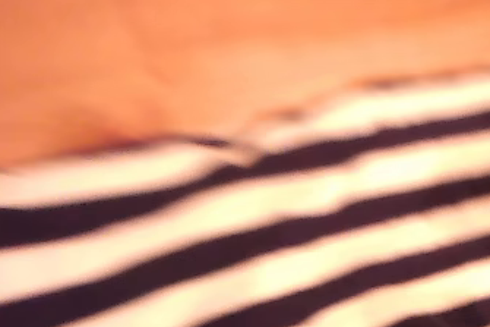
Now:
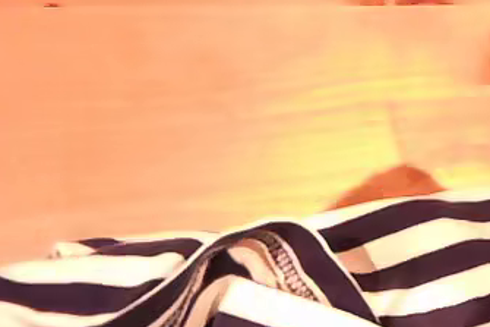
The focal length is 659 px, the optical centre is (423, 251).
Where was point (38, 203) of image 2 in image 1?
out of view
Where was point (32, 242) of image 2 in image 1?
out of view
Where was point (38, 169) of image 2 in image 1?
out of view
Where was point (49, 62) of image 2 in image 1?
out of view
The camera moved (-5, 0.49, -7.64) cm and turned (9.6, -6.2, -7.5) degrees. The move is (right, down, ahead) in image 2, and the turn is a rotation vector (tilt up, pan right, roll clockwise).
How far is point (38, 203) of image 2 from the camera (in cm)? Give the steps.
Same point in image 1: out of view, so can't triangulate
Depth by eye ≈ 25.2 cm
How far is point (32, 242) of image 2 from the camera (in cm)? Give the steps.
Same point in image 1: out of view, so can't triangulate
Depth by eye ≈ 24.6 cm
